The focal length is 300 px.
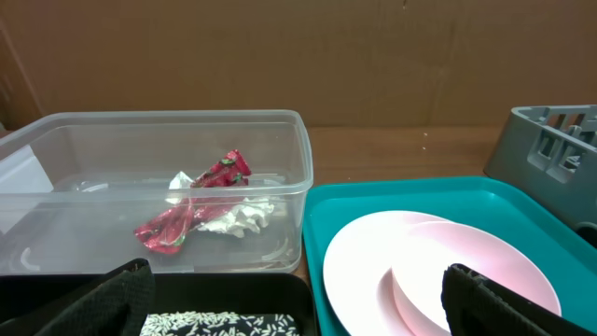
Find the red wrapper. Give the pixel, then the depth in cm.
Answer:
(201, 202), 24.2 cm

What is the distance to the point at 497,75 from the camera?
0.588 m

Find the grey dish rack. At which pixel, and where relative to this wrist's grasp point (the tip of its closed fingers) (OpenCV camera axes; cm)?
(555, 140), offset (31.7, -6.9, 27.5)

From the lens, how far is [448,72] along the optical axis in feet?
1.906

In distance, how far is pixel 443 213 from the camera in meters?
0.383

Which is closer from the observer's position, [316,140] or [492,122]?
[316,140]

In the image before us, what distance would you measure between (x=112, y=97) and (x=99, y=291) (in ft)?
2.080

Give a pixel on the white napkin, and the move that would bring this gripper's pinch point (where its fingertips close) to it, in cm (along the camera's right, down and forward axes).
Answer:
(241, 217), offset (-5.1, 1.0, 17.3)

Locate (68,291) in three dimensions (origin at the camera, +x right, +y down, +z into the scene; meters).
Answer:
(-0.186, 0.099, 0.241)

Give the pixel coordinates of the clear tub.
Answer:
(298, 148)

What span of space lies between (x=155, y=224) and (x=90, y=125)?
211 mm

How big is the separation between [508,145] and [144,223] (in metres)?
0.477

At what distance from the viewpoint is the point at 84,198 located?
0.240m

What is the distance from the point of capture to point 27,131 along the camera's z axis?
0.335 meters

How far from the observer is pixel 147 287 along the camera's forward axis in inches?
3.64

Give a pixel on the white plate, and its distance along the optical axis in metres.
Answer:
(421,271), 0.287 metres

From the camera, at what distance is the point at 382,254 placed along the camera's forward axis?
30.9 centimetres

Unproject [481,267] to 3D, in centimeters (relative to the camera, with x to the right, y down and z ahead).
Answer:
(16.9, 9.2, 27.9)

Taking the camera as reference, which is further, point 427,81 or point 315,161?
point 427,81

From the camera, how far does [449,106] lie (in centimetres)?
61.7

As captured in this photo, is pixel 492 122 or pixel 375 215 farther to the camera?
pixel 492 122

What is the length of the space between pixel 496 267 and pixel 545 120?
0.307m
